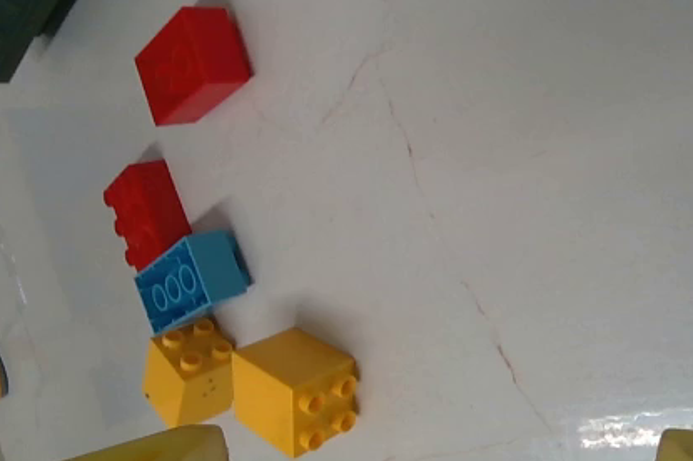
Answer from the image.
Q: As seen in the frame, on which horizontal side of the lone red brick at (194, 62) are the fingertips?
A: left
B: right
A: B
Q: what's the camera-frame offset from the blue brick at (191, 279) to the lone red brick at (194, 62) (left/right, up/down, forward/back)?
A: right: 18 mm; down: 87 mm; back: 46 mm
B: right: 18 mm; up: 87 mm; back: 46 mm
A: B
